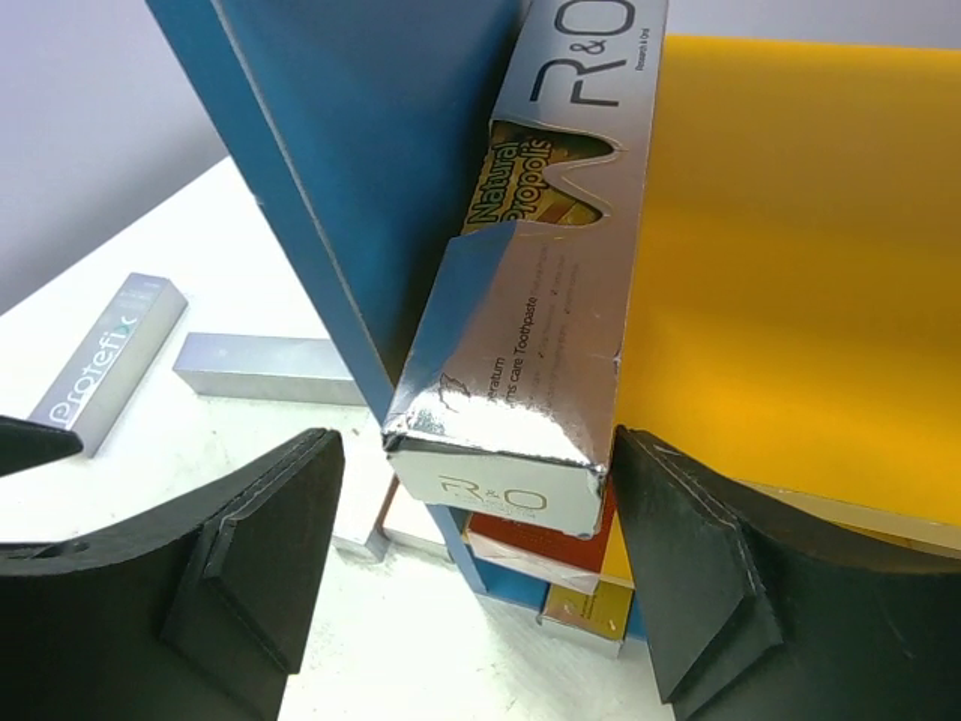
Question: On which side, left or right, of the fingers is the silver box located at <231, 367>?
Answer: Left

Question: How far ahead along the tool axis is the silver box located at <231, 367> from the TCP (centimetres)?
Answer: 22 centimetres

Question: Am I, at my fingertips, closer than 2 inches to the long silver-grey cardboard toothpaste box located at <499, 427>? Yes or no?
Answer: Yes

